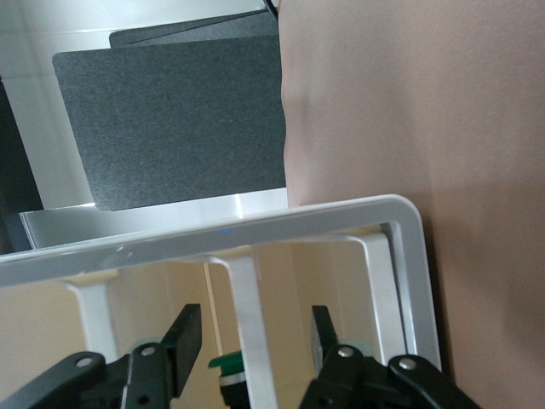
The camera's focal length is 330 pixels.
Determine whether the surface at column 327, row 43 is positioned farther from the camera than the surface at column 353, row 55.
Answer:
yep
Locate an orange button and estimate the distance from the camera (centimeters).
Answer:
not found
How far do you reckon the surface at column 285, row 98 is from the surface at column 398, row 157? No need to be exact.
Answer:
34 centimetres
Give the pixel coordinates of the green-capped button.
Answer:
column 222, row 365
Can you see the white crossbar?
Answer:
yep
